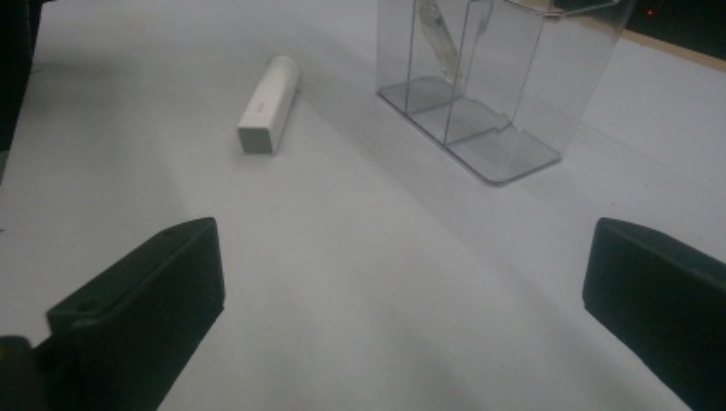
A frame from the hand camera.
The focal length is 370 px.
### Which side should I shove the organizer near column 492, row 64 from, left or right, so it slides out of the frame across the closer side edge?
left

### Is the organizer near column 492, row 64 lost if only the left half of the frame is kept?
yes

